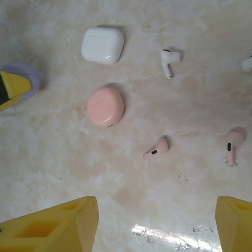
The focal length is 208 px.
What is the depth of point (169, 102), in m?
0.23
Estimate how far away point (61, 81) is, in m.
0.31
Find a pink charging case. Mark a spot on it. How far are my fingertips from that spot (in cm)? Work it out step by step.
Where the fingertips would meet: at (157, 206), depth ~ 9.3 cm
Pink charging case: at (106, 107), depth ~ 24.4 cm
Forward = object depth - fingertip depth = 24.4 - 9.3 = 15.1 cm
Right of the fingertips ~ -5.9 cm
Down from the fingertips ~ -6.0 cm
Straight-line distance = sqrt(forward**2 + right**2 + down**2) = sqrt(15.1**2 + (-5.9)**2 + (-6.0)**2) = 17.3 cm
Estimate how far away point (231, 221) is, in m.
0.08
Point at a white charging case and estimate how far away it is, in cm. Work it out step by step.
Pixel: (102, 44)
Edge pixels: (99, 62), (105, 28)
Size in the image = sqrt((105 - 99)**2 + (62 - 28)**2) = 35 px
Real size ~ 4.2 cm
Distance = focal length * real size / size in the image = 208 * 4.2 / 35 = 25.0 cm
